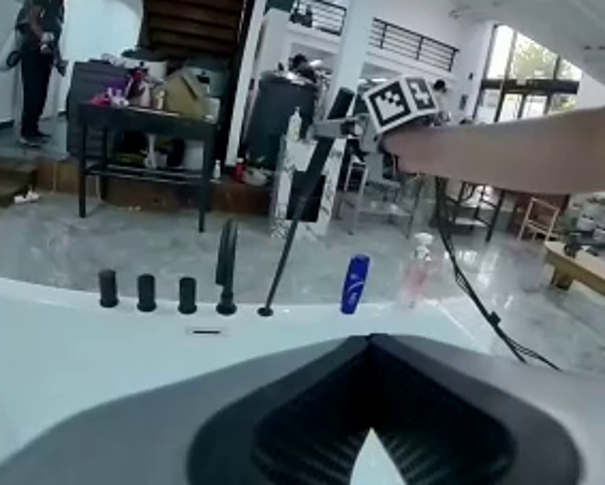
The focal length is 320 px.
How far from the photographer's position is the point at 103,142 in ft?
8.384

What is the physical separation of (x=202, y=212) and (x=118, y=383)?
2.078m

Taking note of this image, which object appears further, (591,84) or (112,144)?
(591,84)

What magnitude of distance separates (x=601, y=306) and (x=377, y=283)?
2264 mm

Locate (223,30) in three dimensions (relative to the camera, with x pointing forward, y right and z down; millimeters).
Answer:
(3811, -1173, -2811)

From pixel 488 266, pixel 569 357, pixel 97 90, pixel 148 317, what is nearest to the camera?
pixel 148 317

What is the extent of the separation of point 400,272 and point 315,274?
2.414ft

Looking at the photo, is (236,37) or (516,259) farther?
(236,37)

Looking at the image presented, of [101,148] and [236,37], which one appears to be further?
[236,37]

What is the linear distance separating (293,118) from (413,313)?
2.215 m

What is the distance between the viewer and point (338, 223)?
3391 mm

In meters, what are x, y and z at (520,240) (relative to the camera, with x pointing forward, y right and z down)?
(3.859, 2.971, 0.065)

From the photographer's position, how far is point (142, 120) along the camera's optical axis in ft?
7.131

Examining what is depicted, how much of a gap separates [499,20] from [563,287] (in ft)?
10.693

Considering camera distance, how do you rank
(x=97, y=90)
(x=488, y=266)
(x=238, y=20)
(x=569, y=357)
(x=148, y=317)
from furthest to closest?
1. (x=238, y=20)
2. (x=488, y=266)
3. (x=97, y=90)
4. (x=569, y=357)
5. (x=148, y=317)

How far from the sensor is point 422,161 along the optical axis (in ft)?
1.446

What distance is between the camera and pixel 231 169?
3105 millimetres

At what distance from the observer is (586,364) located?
64.37 inches

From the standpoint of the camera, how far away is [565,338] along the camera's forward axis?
6.204ft

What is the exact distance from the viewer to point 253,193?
118.67 inches

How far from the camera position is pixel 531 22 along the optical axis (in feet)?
9.055

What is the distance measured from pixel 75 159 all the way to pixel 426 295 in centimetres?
321.6

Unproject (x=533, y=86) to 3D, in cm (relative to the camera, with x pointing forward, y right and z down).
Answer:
(488.3, 454.5, -299.1)
